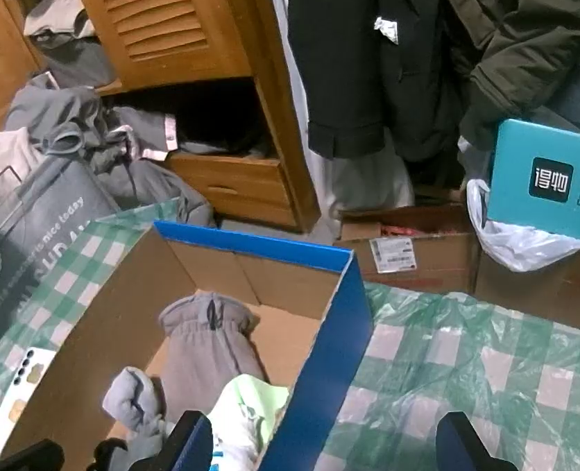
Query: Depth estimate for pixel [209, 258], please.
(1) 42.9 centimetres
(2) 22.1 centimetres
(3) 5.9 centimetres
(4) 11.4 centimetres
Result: 1
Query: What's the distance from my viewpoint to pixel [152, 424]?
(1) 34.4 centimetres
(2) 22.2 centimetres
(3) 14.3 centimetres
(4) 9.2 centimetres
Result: 1
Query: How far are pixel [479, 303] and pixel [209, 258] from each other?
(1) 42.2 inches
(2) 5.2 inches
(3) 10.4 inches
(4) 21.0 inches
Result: 3
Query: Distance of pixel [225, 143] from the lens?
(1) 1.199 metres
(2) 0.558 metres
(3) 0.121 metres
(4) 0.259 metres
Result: 1
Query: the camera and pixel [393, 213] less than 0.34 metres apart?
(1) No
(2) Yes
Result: 1
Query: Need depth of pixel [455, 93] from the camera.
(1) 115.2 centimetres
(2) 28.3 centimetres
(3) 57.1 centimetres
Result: 3
